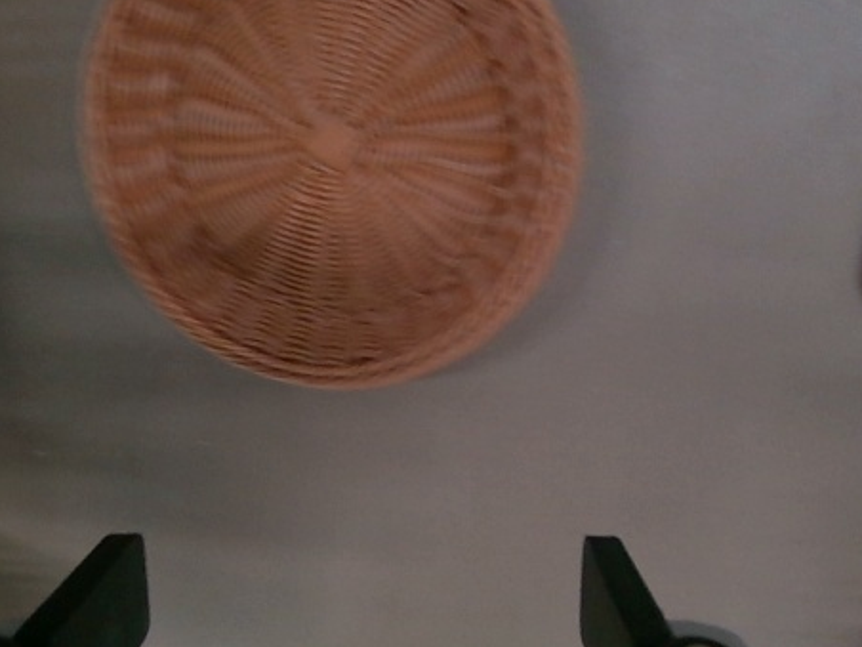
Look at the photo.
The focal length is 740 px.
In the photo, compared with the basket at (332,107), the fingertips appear lower.
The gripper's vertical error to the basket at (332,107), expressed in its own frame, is 0.13 meters up.
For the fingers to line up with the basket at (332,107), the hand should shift 0.04 meters left.
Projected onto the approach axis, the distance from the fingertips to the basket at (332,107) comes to 0.32 meters.
